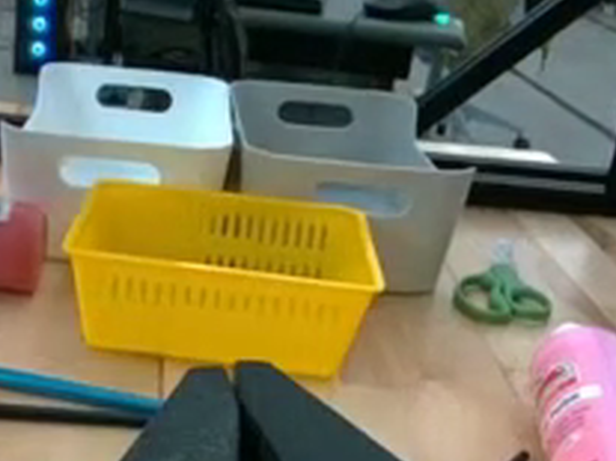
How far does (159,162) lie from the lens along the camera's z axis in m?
0.536

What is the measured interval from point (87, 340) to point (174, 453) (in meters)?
0.388

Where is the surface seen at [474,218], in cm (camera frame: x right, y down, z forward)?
(11.9, -0.9, 75.1)

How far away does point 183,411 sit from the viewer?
9.1 centimetres

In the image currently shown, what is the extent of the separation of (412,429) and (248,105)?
29.7cm

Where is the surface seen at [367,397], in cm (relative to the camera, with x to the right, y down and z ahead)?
(2.6, 7.9, 46.8)

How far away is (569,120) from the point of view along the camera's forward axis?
3814mm

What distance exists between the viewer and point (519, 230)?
2.409 feet

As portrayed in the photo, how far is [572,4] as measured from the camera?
731 mm

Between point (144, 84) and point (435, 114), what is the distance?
8.72 inches

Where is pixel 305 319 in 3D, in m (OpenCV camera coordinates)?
(-0.004, 0.042, 0.456)

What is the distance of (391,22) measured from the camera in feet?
3.747

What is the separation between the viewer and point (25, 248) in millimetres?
502

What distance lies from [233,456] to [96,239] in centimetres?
44.3

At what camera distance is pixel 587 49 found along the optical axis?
4.784 metres

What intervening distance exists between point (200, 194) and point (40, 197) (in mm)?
94

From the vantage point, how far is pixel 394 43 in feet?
3.728
